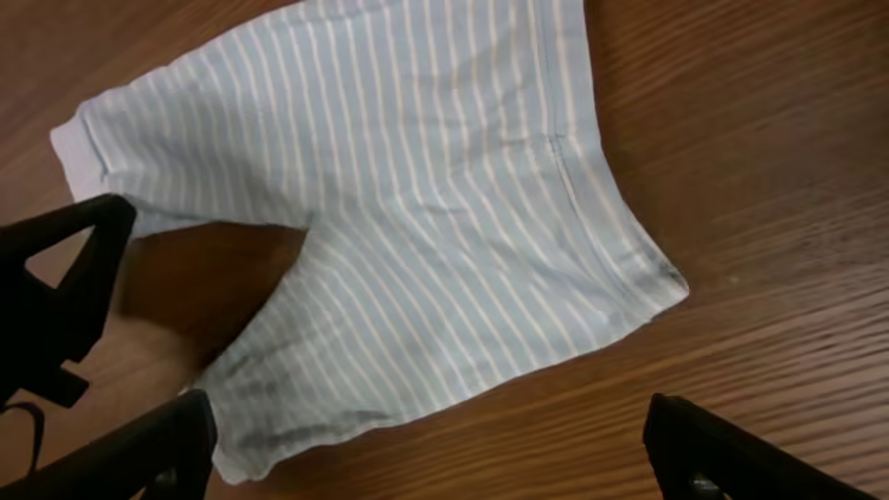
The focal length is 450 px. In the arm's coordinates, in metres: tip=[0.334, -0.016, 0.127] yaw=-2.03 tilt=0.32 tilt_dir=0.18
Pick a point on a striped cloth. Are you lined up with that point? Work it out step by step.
Striped cloth: at (371, 120)
Spot straight below the gripper: (494, 272)
Gap right in the image: about -0.064 m
Gap up in the image: about 0.075 m
Image right, in the arm's axes = (cos(yaw), sin(yaw)) = (cos(-2.03), sin(-2.03)) = (-0.443, -0.896)
Image up, in the arm's axes = (-sin(yaw), cos(yaw)) = (0.896, -0.443)
Move = gap right * image right + gap up * image up = -0.064 * (-0.443, -0.896) + 0.075 * (0.896, -0.443) = (0.096, 0.024) m
New position = tip + move = (0.334, -0.016) + (0.096, 0.024) = (0.430, 0.008) m
Distance to move = sqrt(0.096^2 + 0.024^2) = 0.099 m
Lined up (within 0.02 m)? 0.099 >= 0.02, so no
